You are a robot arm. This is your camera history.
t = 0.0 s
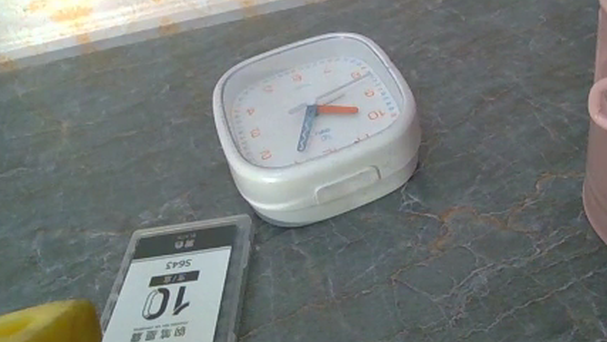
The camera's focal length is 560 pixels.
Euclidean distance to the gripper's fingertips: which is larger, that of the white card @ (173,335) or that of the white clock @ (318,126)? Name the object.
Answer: The white clock.
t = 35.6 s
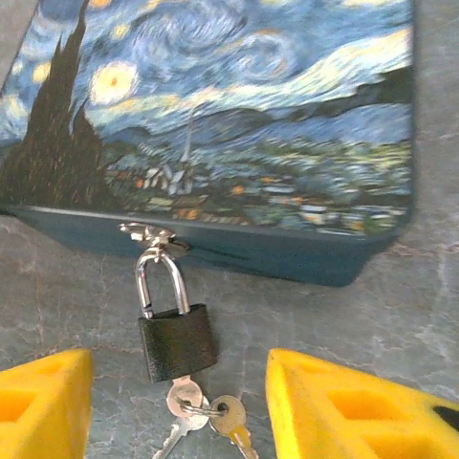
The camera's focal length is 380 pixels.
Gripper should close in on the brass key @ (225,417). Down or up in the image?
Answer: Down.
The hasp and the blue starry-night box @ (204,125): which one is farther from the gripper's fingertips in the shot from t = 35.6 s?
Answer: The blue starry-night box.
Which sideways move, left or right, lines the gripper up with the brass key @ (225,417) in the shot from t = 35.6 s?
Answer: Right.
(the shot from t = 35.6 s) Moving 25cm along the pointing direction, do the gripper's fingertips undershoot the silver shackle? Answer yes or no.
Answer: No.
